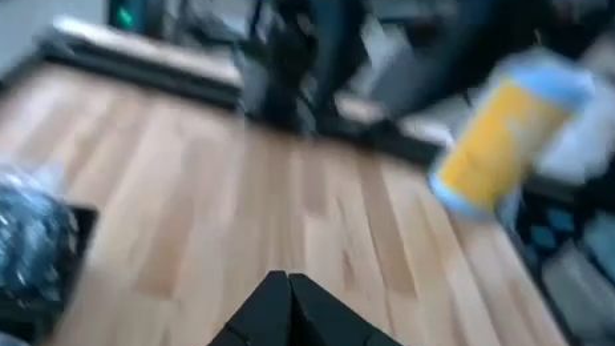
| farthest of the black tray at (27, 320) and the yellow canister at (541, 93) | The yellow canister. |
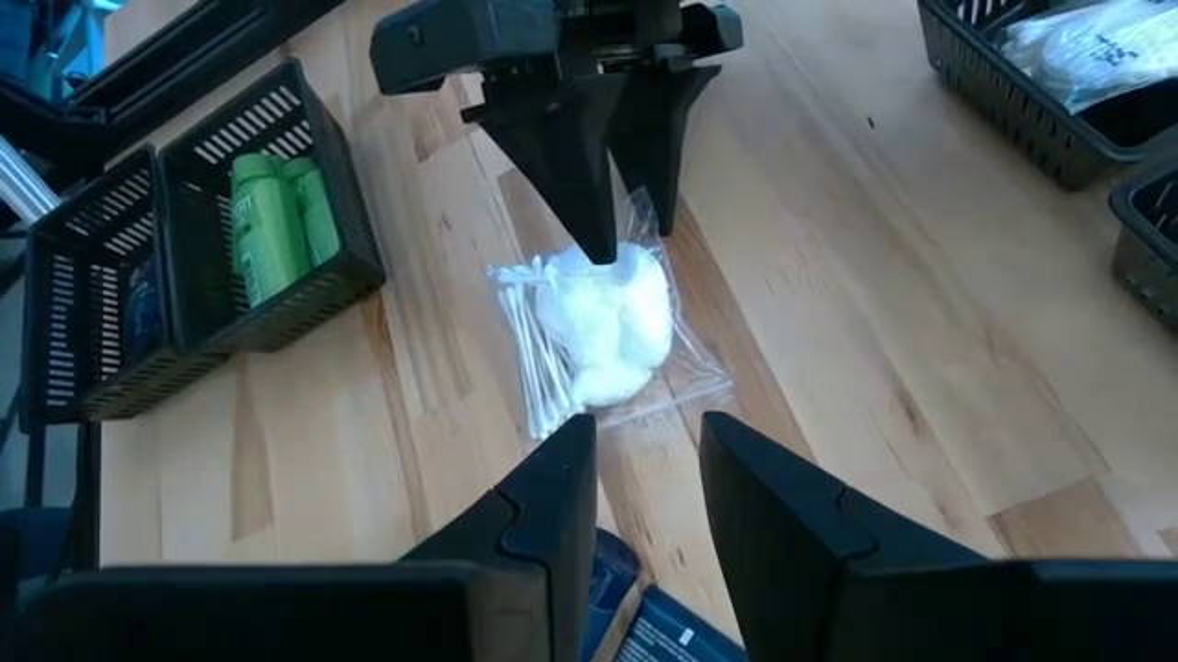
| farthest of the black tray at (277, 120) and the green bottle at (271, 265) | The black tray. |
